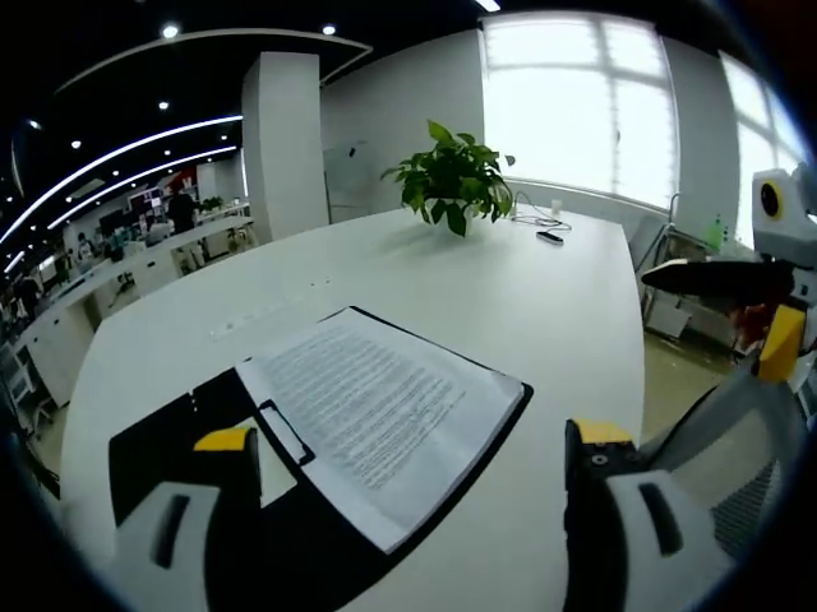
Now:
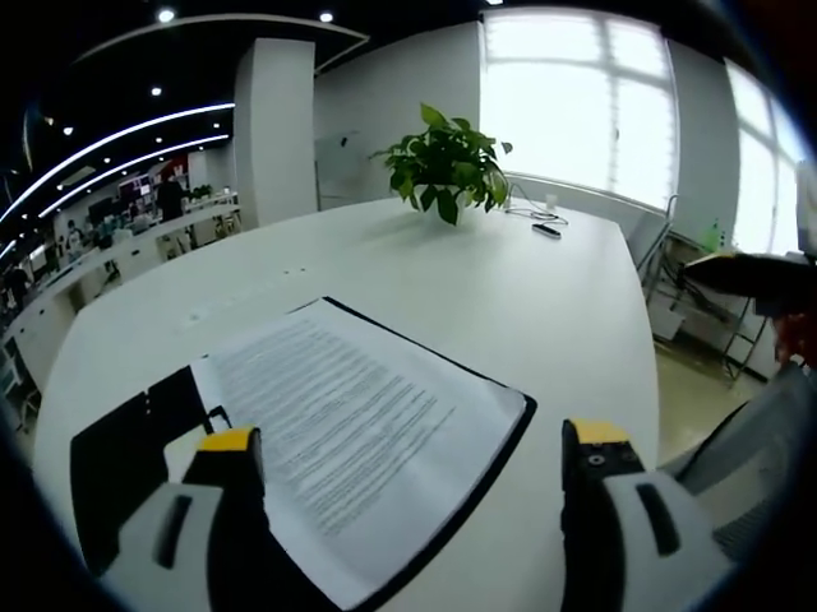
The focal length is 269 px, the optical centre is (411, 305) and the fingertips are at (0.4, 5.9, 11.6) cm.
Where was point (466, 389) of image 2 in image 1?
[475, 377]
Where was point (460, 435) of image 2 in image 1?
[470, 410]
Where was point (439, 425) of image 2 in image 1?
[455, 403]
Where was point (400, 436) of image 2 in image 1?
[425, 413]
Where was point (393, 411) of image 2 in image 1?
[419, 394]
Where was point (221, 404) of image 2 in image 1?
[271, 398]
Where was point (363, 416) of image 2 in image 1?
[394, 399]
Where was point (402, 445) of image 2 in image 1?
[427, 419]
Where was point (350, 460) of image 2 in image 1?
[386, 433]
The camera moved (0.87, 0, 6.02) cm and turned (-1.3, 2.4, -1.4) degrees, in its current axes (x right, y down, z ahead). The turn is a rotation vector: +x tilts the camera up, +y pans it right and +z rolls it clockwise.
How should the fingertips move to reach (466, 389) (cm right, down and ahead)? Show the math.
Match in image 1: (475, 377)
Lens distortion: small
With the camera's turn undone = (475, 377) rotated by (1.3, -2.4, 1.4) degrees = (461, 371)
Parallax in y = 371 − 389 = -18 px
Pixels from centre = 371 − 305 = 66 px
Depth = (focal length × move down − pixels from centre × move ahead) / parallax = (269 × 0 − 66 × 6.02) / (-18) = (0 − 397.32) / (-18) = -397.32 / (-18) = 22.1 cm
Right of the camera ≈ 4.8 cm
Down from the camera ≈ 7.3 cm
From the fingertips = (right, down, depth) − fingertips = (4.8, 7.3, 22.1) − (0.4, 5.9, 11.6) = (4.4, 1.4, 10.5) cm
If I closed now, would that point be between the fingertips? no
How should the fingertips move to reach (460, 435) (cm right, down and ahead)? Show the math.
Match in image 1: (470, 410)
Lens distortion: small
With the camera's turn undone = (470, 410) rotated by (1.3, -2.4, 1.4) degrees = (455, 403)
Parallax in y = 403 − 435 = -32 px
Pixels from centre = 403 − 305 = 98 px
Depth = (focal length × move down − pixels from centre × move ahead) / parallax = (269 × 0 − 98 × 6.02) / (-32) = (0 − 589.96) / (-32) = -589.96 / (-32) = 18.4 cm
Right of the camera ≈ 3.7 cm
Down from the camera ≈ 9.8 cm
From the fingertips = (right, down, depth) − fingertips = (3.7, 9.8, 18.4) − (0.4, 5.9, 11.6) = (3.3, 3.9, 6.8) cm
If I closed now, would that point be between the fingertips? no
